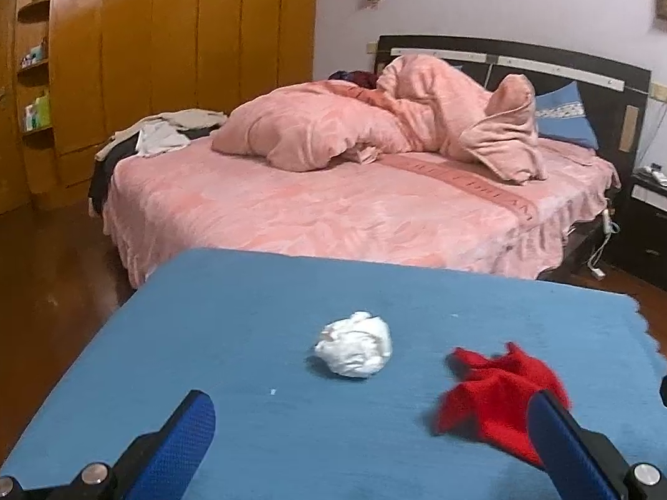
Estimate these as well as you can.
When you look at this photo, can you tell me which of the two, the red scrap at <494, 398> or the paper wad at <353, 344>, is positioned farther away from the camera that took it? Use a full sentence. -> Between the paper wad at <353, 344> and the red scrap at <494, 398>, the one that lies farther from the camera is the paper wad.
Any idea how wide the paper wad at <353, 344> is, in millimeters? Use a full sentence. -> The real width of the paper wad at <353, 344> is roughly 52 mm.
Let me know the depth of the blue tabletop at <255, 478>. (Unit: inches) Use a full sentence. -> The blue tabletop at <255, 478> sits 8.3 in from the camera.
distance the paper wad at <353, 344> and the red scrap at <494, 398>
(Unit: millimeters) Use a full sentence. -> The distance from the paper wad at <353, 344> to the red scrap at <494, 398> is 105 mm.
